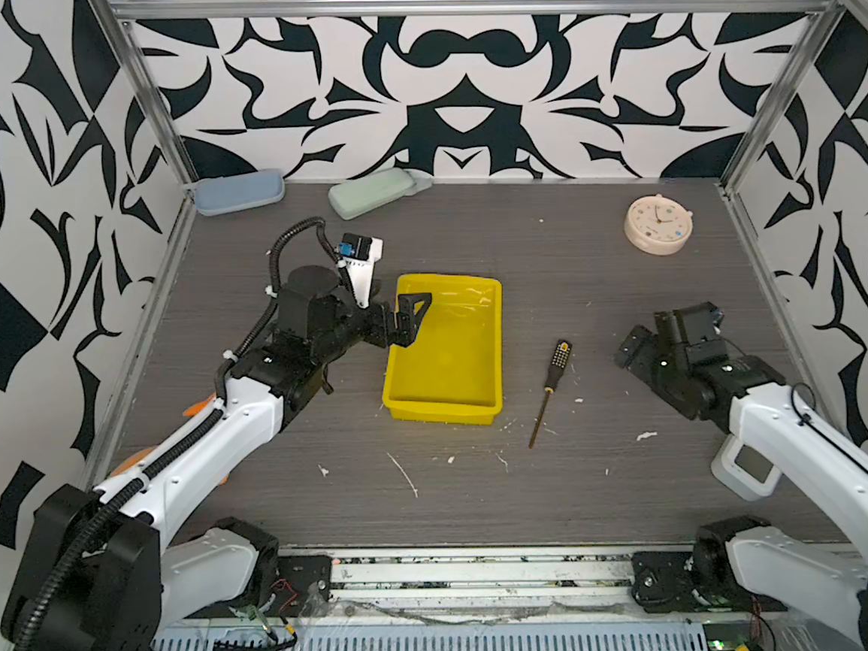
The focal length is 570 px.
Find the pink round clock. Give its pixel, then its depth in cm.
(660, 224), 112.9 cm
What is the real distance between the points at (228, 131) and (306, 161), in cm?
16.9
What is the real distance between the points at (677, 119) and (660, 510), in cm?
74.8
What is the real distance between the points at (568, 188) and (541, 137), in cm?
13.8
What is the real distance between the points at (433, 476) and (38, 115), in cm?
77.4
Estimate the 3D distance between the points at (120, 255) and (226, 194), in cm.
24.3
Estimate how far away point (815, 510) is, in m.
0.51
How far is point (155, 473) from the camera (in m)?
0.46
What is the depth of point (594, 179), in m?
1.27
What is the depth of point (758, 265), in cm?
115.1
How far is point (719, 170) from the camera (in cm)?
127.1
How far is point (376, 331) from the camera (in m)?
0.73
